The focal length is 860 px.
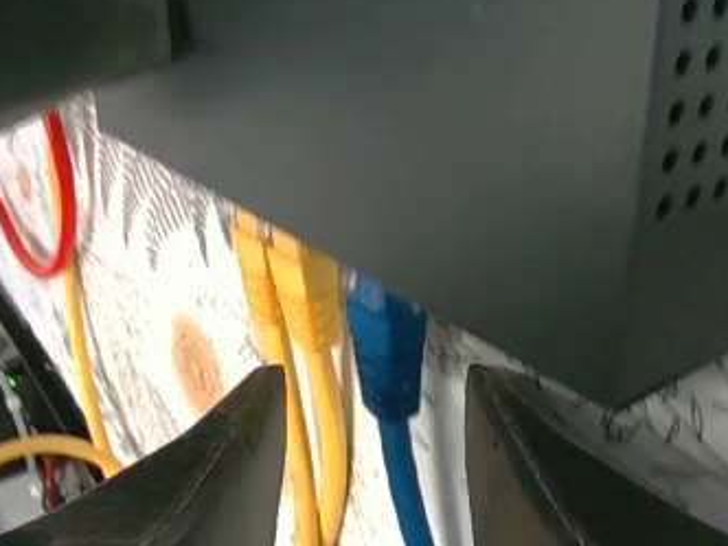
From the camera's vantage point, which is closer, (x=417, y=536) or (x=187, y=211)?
(x=417, y=536)

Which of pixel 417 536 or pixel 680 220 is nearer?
pixel 680 220

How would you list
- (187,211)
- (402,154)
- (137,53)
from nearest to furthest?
(402,154) → (137,53) → (187,211)

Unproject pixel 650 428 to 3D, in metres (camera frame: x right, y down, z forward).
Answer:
(0.042, 0.023, 0.125)

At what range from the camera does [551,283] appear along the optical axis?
0.324ft

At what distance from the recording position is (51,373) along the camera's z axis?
1.518 ft

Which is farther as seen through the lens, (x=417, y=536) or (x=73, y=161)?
(x=73, y=161)

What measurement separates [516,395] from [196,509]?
0.188ft

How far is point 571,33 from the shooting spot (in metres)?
0.088

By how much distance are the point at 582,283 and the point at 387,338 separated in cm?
5.8

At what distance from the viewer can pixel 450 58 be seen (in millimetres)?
103

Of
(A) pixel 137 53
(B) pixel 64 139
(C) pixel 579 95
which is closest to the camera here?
(C) pixel 579 95

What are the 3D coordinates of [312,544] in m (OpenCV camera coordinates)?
(-0.013, 0.069, 0.217)

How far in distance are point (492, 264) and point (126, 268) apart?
0.729ft

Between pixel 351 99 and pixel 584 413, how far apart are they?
2.38 inches

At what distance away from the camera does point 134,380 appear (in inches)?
13.00

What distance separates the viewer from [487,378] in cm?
13.6

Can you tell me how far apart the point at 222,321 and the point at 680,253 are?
0.170m

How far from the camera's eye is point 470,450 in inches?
5.27

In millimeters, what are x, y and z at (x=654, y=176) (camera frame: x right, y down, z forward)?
(29, -10, 86)

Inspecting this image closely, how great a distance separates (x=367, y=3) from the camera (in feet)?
0.372

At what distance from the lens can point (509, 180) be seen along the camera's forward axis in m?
0.100
